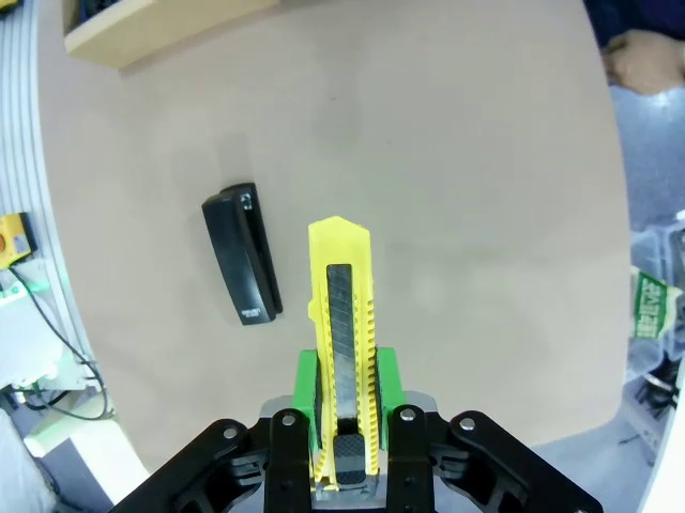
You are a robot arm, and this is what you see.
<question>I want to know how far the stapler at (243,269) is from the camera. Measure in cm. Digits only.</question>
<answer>30.1</answer>
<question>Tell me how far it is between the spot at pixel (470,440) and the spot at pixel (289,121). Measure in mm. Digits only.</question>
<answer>287</answer>
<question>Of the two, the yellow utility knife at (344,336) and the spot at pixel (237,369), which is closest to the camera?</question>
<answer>yellow utility knife at (344,336)</answer>
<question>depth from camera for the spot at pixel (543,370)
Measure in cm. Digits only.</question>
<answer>33.8</answer>
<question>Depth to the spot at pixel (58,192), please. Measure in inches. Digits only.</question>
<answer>13.7</answer>
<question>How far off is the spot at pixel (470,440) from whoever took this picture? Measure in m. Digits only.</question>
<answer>0.097</answer>
